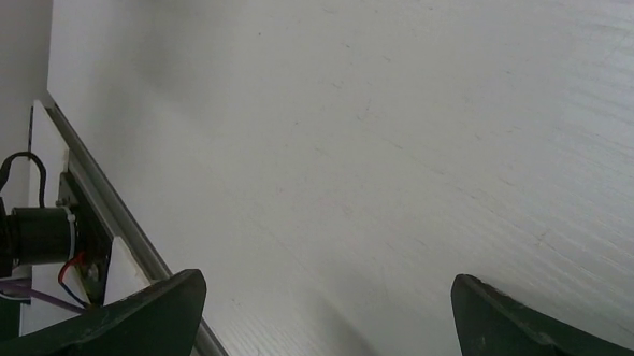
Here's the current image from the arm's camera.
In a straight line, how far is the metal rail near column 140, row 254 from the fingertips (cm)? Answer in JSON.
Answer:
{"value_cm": 28.8}
